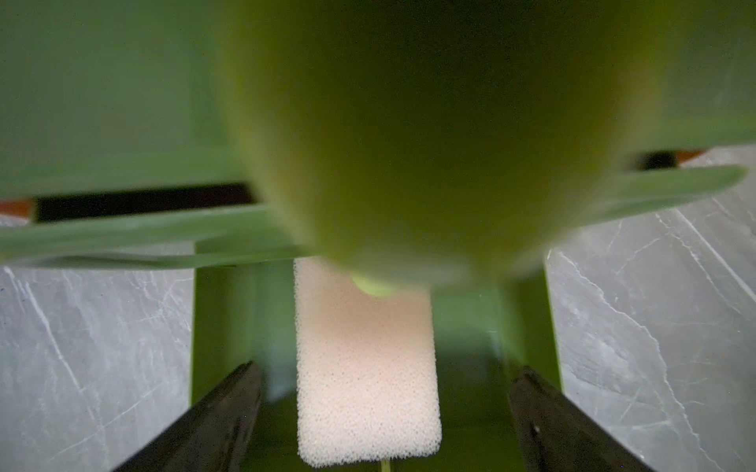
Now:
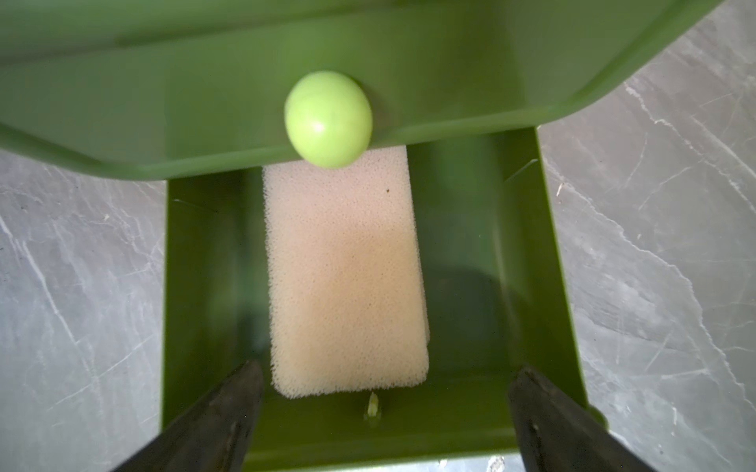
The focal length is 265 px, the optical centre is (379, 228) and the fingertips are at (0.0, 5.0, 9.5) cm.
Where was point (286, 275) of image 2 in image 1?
[313, 348]
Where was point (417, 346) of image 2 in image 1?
[431, 418]
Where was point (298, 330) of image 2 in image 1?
[323, 402]
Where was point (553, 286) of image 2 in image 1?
[544, 341]
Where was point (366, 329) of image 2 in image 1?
[386, 402]
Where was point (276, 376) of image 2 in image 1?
[302, 445]
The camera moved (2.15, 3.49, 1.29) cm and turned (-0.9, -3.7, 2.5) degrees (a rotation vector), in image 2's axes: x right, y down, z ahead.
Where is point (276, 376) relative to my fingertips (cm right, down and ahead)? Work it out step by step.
Match in image 1: (302, 445)
Lens distortion: small, but non-square pixels can throw off triangulation
Depth ≈ 11.9 cm
Right of the camera ≈ -4.7 cm
Down from the camera ≈ 6.2 cm
Offset = (right, down, depth) − fingertips = (-4.7, 6.2, 11.9) − (0.0, 5.0, 9.5) = (-4.7, 1.2, 2.4) cm
Between the fingers? no
